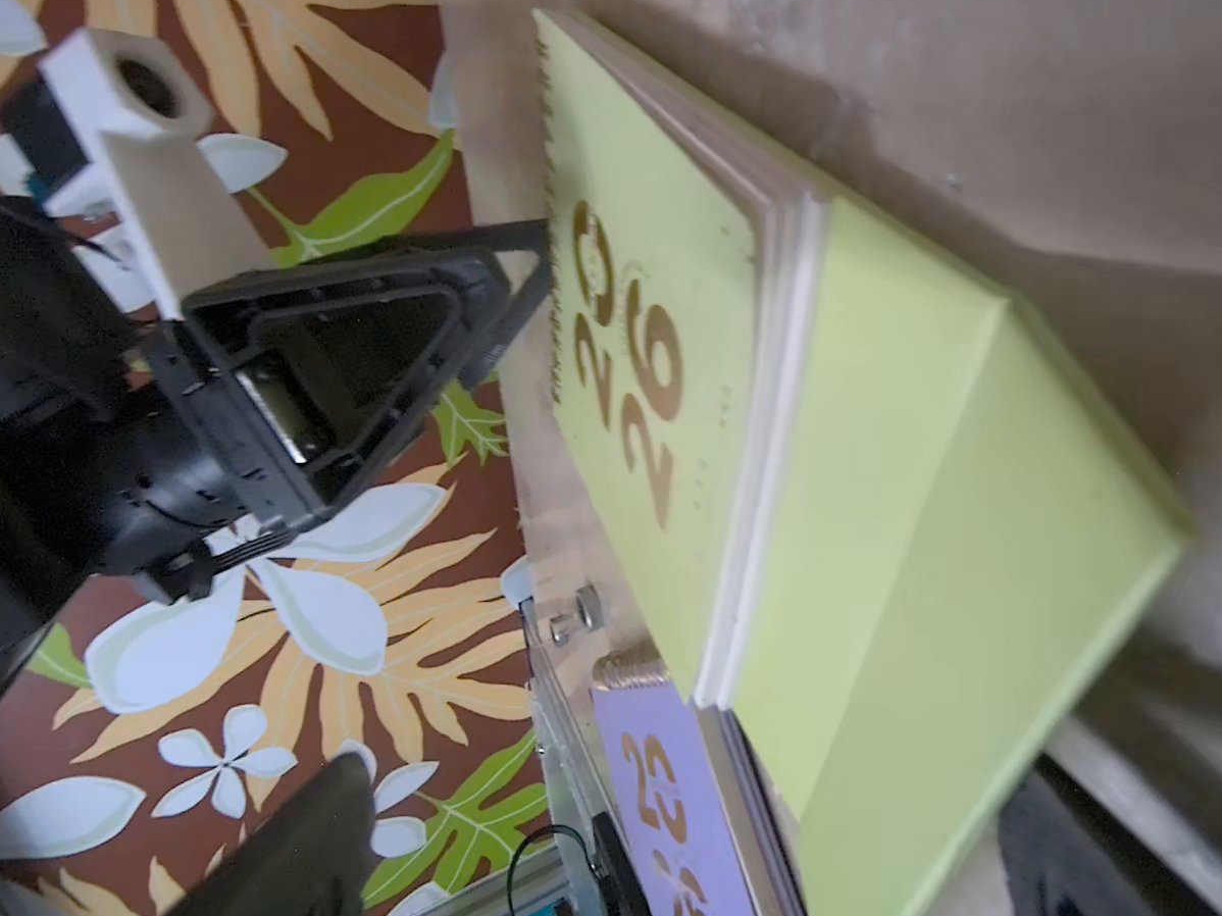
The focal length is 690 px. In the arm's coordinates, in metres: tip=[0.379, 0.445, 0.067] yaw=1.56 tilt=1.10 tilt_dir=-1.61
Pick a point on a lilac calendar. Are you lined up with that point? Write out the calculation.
Lilac calendar: pixel (675, 827)
Where the gripper would land if lowered straight down: (919, 679)
Offset right in the image ≈ -0.095 m
Offset up in the image ≈ -0.159 m
Image right, in the arm's axes = (cos(yaw), sin(yaw)) = (cos(1.56), sin(1.56)) = (0.011, 1.000)
Image up, in the arm's axes = (-sin(yaw), cos(yaw)) = (-1.000, 0.011)
Move = offset right × image right + offset up × image up = -0.095 × (0.011, 1.000) + (-0.159) × (-1.000, 0.011) = (0.158, -0.097) m
New position = tip + move = (0.379, 0.445) + (0.158, -0.097) = (0.537, 0.348) m
Distance to move = √(0.158² + (-0.097)²) = 0.185 m
Lined up (within 0.02 m)? 0.185 ≥ 0.02, so no
